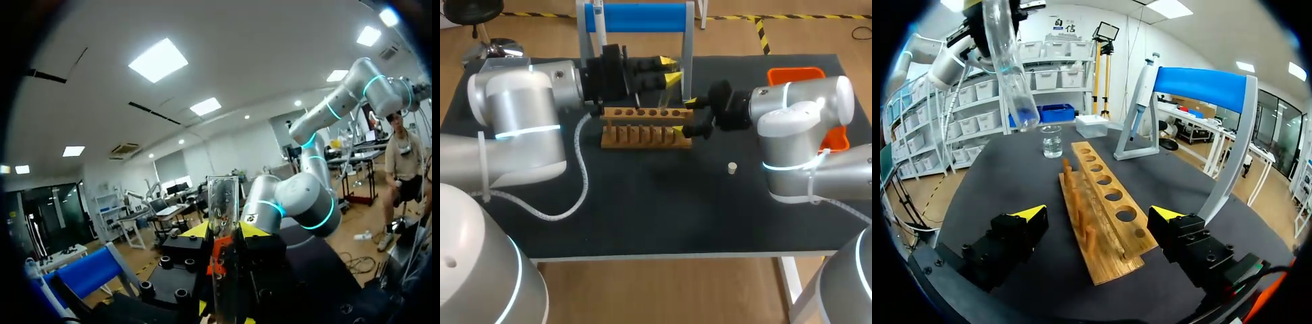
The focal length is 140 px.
The point at [276, 126] has a depth from the camera of 4.92 m.
The estimated depth of the point at [108, 147] from the camera is 2.87 m.
Between the point at [125, 109] and the point at [325, 87], the object deeper in the scene is the point at [325, 87].
The real-world distance between the point at [205, 106] and the point at [276, 126] is approximately 3.08 m.
As far as I can tell, the point at [129, 172] is 4.74 m from the camera.
The z-distance from the camera to the point at [300, 98] is 3.58 m.
Measured point to point, the point at [125, 109] and the point at [325, 87] are 5.11 m apart.
The point at [300, 98] lies at a distance from the point at [108, 147] of about 5.68 m.
